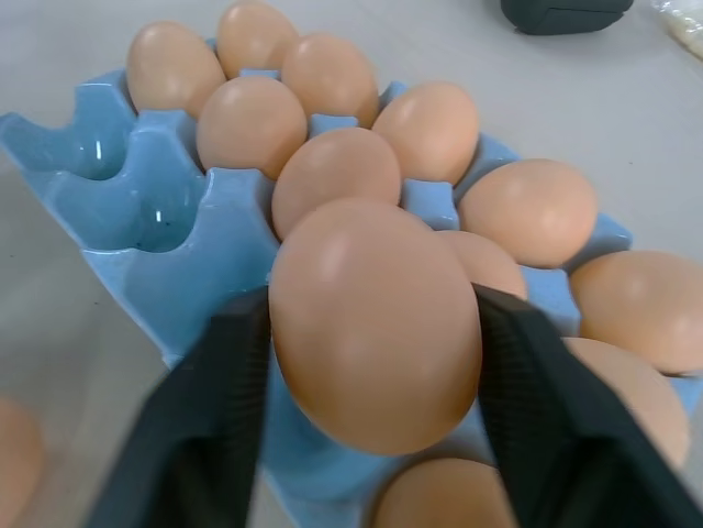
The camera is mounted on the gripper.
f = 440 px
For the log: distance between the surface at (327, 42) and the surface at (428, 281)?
13.7 centimeters
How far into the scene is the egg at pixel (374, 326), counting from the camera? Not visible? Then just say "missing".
7.7 centimeters
